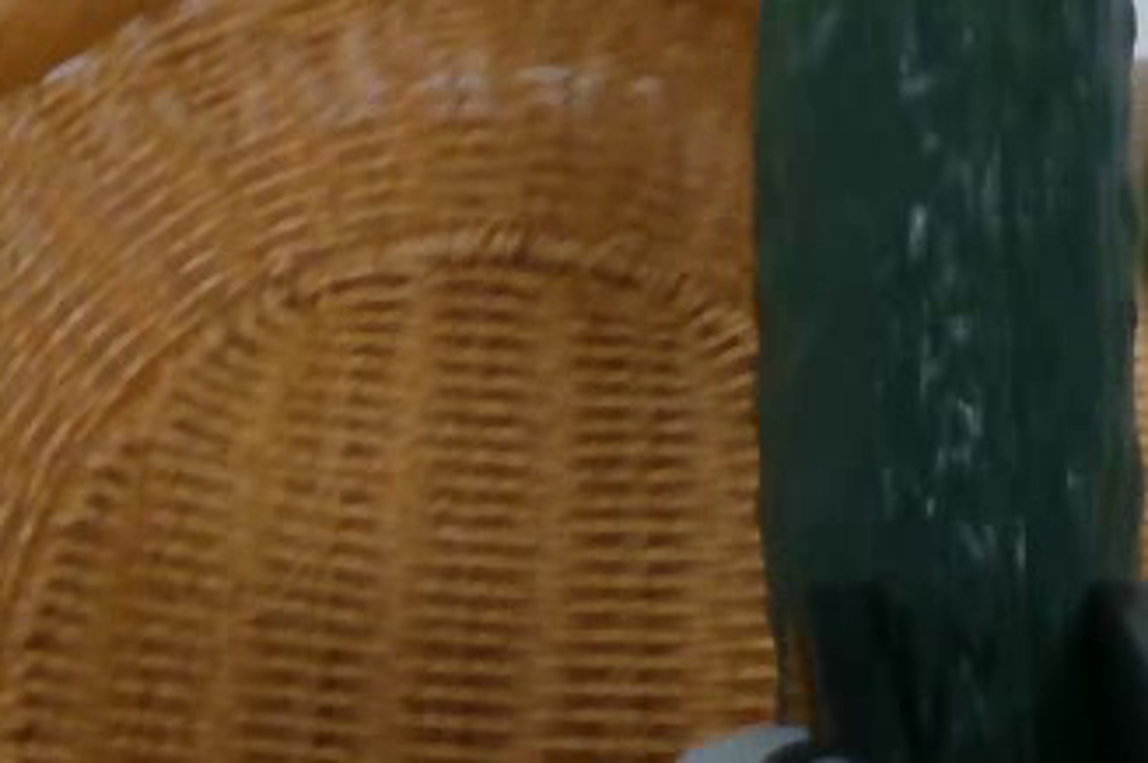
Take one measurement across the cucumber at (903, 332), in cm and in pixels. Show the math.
Physical size ≈ 3.4 cm
Opposite edges: (764, 337), (1131, 324)
Apparent size = √((1131 − 764)² + (337 − 324)²) = 367 px
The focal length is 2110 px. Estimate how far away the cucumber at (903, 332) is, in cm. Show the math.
Distance from the camera = focal length × physical size / apparent size = 2110 × 3.4 / 367 = 19.5 cm
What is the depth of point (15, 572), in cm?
40.3
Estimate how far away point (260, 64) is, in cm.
39.9
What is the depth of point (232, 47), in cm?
39.5
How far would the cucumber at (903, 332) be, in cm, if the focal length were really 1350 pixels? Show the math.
Distance from the camera = focal length × physical size / apparent size = 1350 × 3.4 / 367 = 12.5 cm
